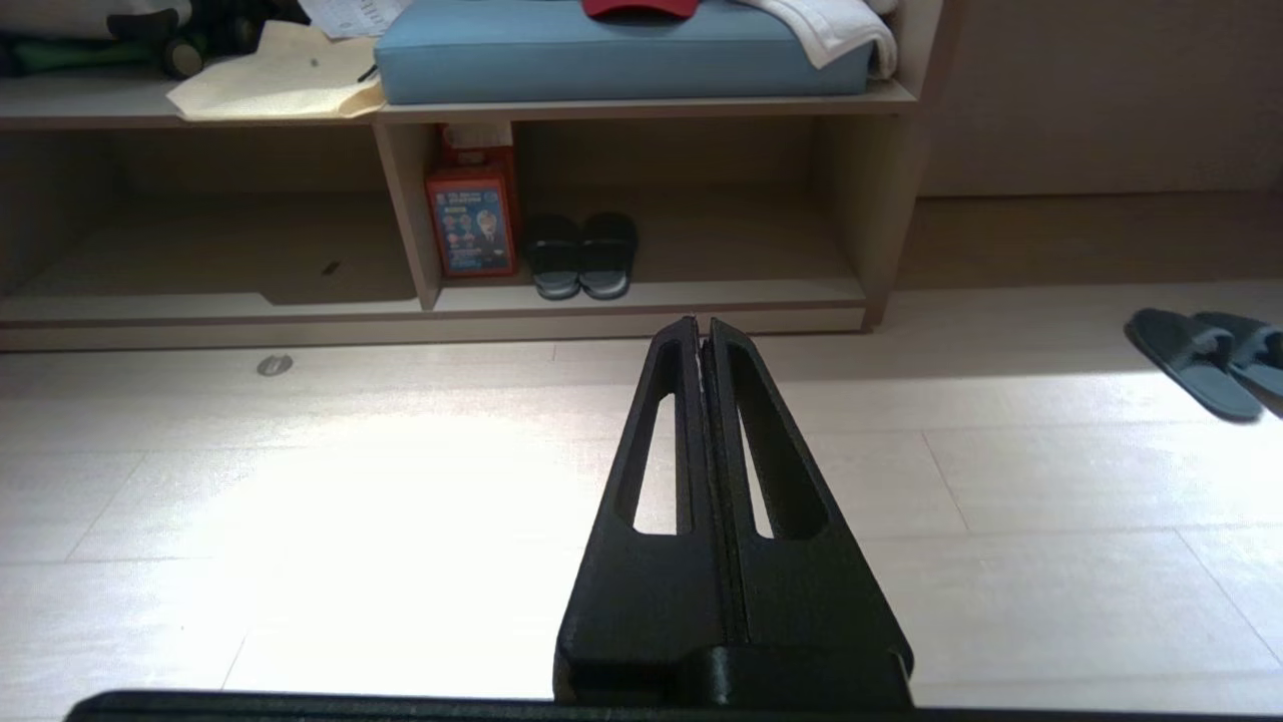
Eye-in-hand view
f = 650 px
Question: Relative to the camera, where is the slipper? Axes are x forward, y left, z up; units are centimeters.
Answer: (110.3, -92.6, 3.1)

